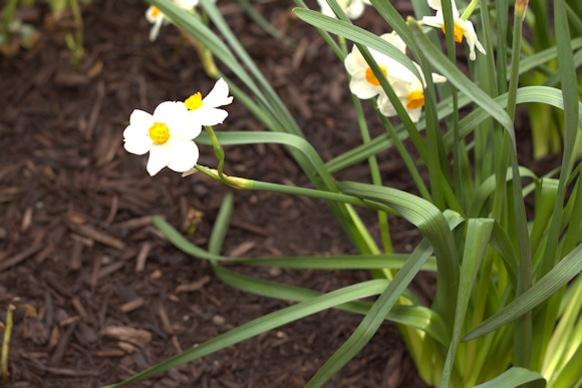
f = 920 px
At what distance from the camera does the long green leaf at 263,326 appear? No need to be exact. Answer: 22 inches.
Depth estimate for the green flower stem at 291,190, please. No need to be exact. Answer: 21 inches.
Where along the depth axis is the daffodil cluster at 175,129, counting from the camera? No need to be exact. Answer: 19 inches.
